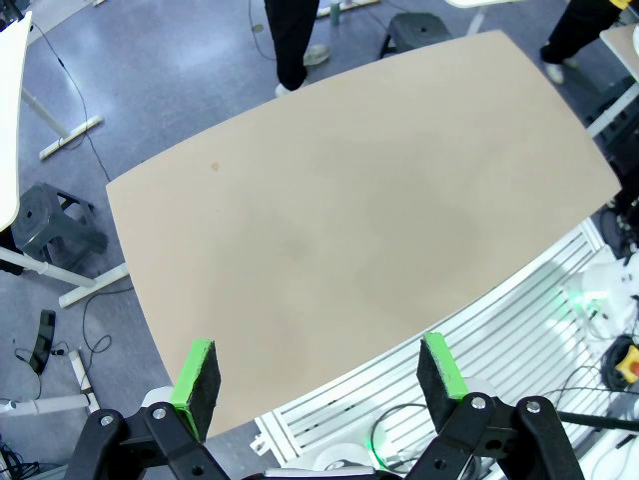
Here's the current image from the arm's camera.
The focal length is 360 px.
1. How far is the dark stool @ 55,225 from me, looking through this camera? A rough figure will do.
About 1263 mm
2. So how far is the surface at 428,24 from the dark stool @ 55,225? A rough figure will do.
About 1939 mm
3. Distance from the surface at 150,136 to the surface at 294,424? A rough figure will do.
About 1696 mm
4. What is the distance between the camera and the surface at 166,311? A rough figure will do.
About 666 mm
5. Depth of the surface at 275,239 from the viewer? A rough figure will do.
About 705 mm
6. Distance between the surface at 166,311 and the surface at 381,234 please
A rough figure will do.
About 453 mm
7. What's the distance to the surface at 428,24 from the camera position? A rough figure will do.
About 1470 mm
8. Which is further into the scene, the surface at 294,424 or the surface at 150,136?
The surface at 150,136
